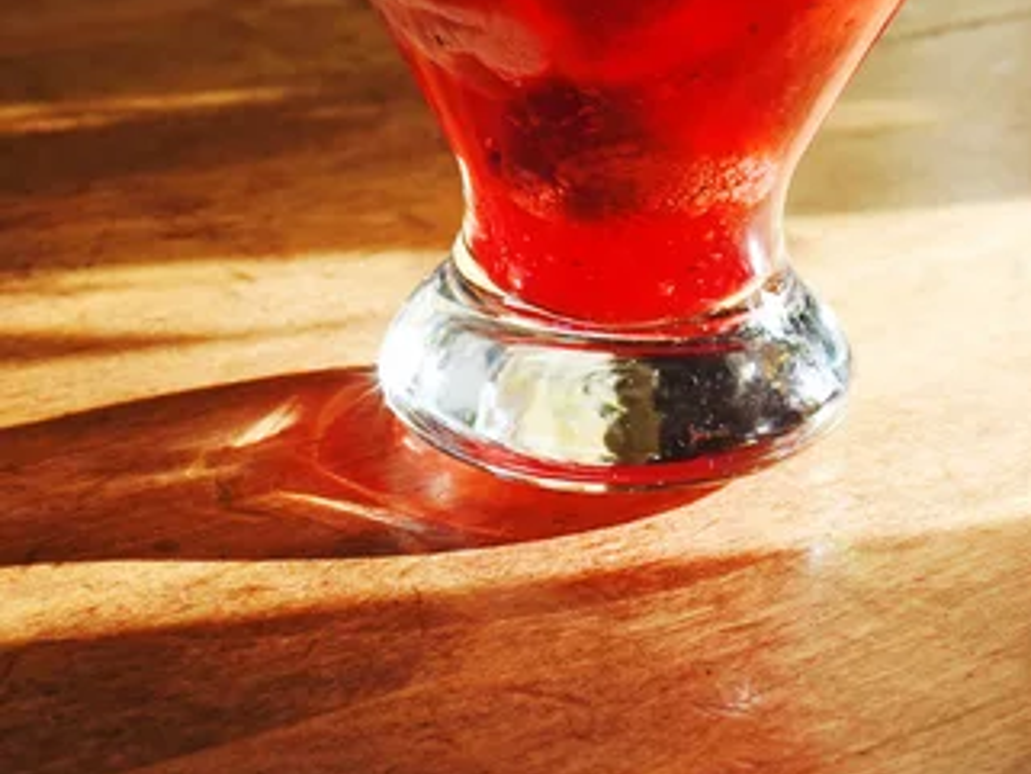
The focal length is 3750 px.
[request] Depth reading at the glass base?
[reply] 19.2 inches
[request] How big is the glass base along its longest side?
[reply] 2.4 inches
